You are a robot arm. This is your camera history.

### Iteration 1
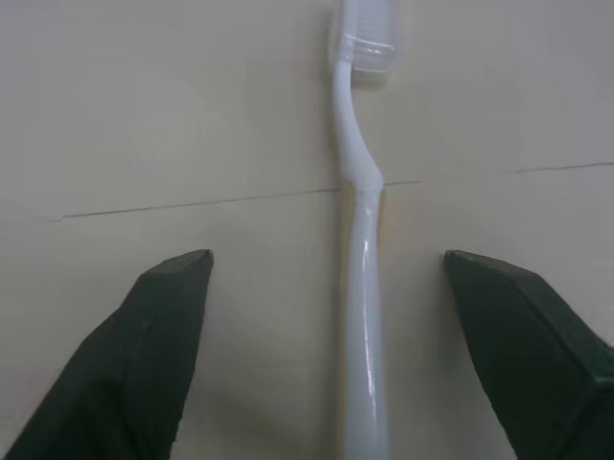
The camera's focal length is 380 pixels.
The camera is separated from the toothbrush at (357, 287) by 89 mm.
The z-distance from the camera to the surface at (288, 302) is 97 mm.

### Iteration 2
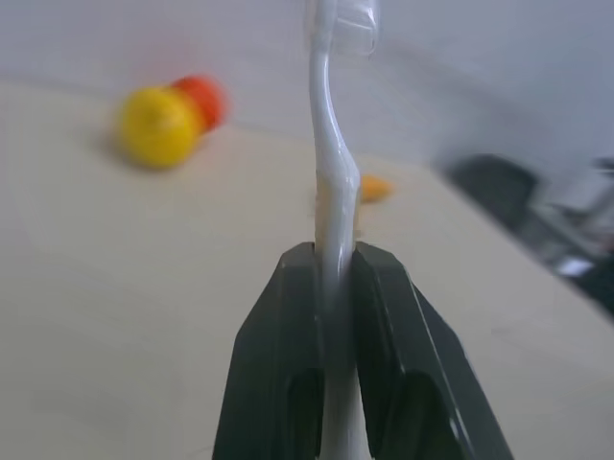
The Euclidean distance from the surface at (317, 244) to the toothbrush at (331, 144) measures 27 mm.
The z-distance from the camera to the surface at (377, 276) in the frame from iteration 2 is 74 mm.
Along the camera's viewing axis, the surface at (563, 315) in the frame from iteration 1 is 63 mm out.
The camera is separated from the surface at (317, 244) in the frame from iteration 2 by 89 mm.
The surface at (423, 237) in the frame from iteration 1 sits 102 mm from the camera.
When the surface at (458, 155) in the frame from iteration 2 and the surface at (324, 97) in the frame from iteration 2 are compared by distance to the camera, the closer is the surface at (324, 97) in the frame from iteration 2.
